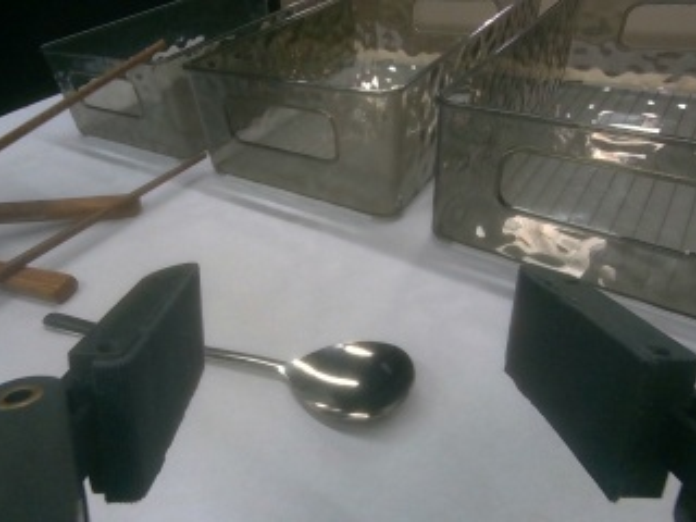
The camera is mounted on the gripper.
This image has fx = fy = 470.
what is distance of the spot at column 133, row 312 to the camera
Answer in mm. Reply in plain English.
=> Estimated at 73 millimetres.
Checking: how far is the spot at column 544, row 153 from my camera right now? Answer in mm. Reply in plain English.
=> Maybe 200 millimetres.
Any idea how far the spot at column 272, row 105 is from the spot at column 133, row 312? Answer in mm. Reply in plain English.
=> About 219 millimetres apart.
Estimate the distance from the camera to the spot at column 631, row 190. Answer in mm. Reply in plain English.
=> Around 218 millimetres.
